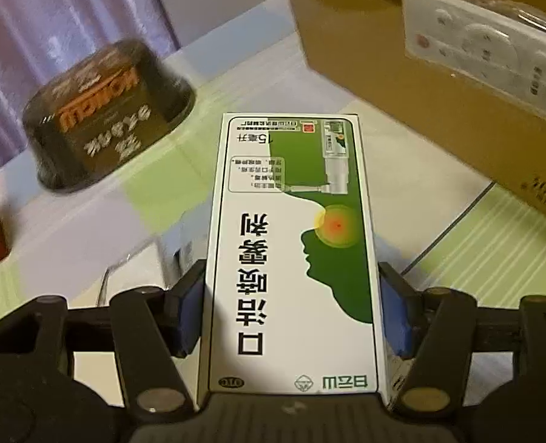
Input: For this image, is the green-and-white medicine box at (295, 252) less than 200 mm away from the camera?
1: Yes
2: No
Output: 1: Yes
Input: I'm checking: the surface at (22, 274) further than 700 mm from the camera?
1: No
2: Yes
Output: 1: No
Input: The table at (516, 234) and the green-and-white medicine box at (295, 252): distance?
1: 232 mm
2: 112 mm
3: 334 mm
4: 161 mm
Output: 1: 232 mm
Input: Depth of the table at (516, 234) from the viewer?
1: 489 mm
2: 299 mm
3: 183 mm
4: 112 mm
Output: 2: 299 mm
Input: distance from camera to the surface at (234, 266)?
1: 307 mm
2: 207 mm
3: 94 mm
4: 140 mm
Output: 4: 140 mm
